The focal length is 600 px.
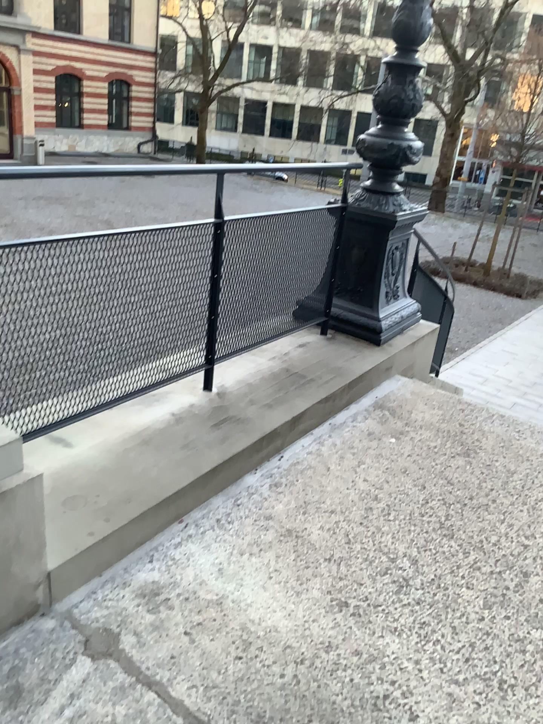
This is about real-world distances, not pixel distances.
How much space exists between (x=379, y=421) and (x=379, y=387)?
407 mm

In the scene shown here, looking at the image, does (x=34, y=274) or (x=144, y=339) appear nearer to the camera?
(x=34, y=274)

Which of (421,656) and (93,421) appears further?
(93,421)

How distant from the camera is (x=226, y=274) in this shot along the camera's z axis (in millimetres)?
2711

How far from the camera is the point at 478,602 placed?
6.44ft

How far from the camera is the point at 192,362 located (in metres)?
2.72

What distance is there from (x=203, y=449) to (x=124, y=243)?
849mm

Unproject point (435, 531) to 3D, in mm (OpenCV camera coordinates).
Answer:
(628, 675, 2277)

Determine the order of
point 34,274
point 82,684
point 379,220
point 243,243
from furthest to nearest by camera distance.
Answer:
point 379,220
point 243,243
point 34,274
point 82,684

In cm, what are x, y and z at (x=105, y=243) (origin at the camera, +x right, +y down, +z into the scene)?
(-58, -39, 209)

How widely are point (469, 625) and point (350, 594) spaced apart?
14.7 inches

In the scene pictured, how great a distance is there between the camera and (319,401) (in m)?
2.93

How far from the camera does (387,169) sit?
11.4 ft

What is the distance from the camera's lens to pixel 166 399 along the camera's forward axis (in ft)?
8.80

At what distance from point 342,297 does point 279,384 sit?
91 centimetres

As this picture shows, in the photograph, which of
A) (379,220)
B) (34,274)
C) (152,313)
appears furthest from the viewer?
(379,220)

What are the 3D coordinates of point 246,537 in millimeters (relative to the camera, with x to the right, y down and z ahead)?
(-87, 652, 2129)

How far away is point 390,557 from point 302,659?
567mm

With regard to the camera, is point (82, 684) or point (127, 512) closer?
point (82, 684)

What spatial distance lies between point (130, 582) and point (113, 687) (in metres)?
0.37

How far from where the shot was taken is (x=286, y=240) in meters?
3.04

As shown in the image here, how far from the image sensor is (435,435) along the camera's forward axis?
2.99m

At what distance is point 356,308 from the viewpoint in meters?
3.60
